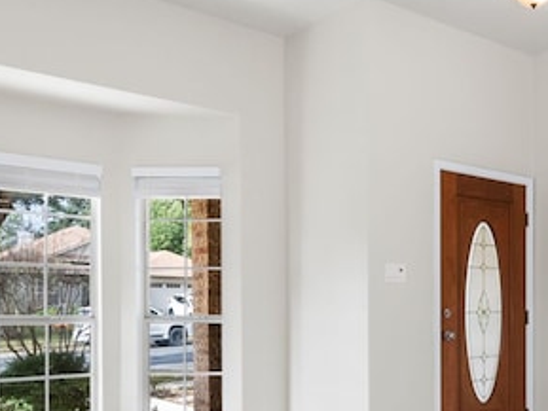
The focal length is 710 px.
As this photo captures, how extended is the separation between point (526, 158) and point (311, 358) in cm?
236

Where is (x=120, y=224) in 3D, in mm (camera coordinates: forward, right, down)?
(5508, -1094, 159)

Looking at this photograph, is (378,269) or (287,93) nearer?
(378,269)

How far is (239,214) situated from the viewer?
17.6 ft

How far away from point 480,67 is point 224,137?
1984 mm

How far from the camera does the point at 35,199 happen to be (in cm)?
534

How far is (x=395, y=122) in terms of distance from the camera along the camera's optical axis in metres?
4.87

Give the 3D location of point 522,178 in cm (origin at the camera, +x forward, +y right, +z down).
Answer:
(551, 197, -23)

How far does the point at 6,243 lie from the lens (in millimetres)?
5229

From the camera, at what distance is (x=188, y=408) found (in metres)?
5.33

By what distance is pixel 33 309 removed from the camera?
5235 millimetres

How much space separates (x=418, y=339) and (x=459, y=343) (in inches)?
17.1

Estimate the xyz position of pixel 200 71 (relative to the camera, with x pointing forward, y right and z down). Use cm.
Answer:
(526, -48, -91)

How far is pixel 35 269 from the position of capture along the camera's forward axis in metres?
5.28

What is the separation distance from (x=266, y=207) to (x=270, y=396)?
141cm

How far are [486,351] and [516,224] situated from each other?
105 centimetres

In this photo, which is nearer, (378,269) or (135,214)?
(378,269)

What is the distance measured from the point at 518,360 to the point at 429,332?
101 centimetres

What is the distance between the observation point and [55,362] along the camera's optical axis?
5.27m

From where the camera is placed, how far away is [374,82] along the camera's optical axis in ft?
15.8
